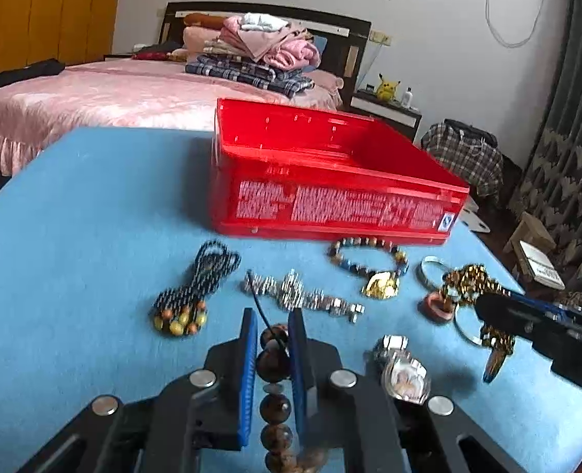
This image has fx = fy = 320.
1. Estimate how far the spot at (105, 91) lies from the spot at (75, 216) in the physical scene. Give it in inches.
roughly 34.5 in
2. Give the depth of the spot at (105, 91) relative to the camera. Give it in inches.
roughly 32.9 in
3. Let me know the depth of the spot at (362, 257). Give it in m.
roughly 0.262 m
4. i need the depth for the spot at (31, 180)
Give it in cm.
roughly 25.5 cm
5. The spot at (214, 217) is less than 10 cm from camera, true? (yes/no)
no
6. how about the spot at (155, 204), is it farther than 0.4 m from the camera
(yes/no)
no
